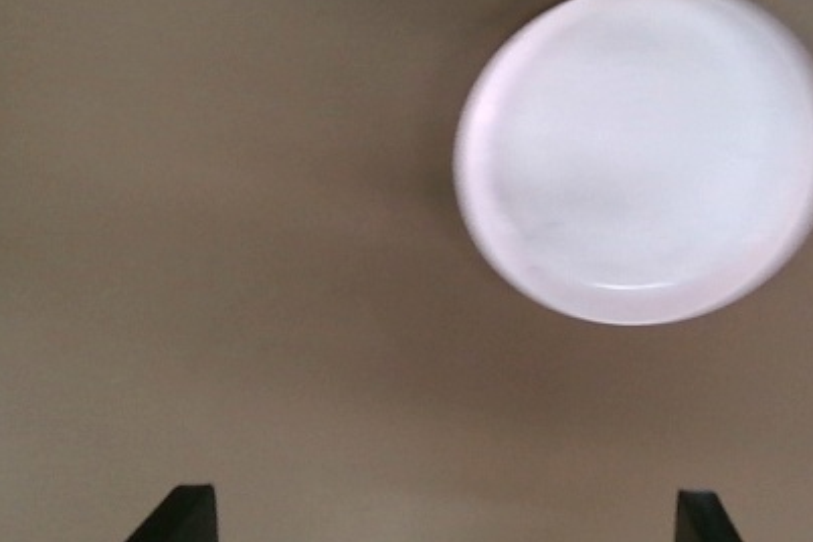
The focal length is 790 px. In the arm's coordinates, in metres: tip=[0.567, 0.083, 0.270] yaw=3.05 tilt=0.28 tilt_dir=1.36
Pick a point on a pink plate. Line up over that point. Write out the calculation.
Pink plate: pixel (646, 148)
Going straight down, the gripper lands at: (495, 141)
Error right in the image ≈ 0.079 m
Error up in the image ≈ -0.005 m
Image right, in the arm's axes = (cos(yaw), sin(yaw)) = (cos(3.05), sin(3.05)) = (-0.996, 0.091)
Image up, in the arm's axes = (-sin(yaw), cos(yaw)) = (-0.091, -0.996)
Move = error right · image right + error up · image up = 0.079 · (-0.996, 0.091) + (-0.005) · (-0.091, -0.996) = (-0.078, 0.012) m
Target = tip + move = (0.567, 0.083) + (-0.078, 0.012) = (0.489, 0.095) m
Distance to move = √((-0.078)² + 0.012²) = 0.079 m
Lined up before moving (within 0.02 m)? 0.079 ≥ 0.02, so no
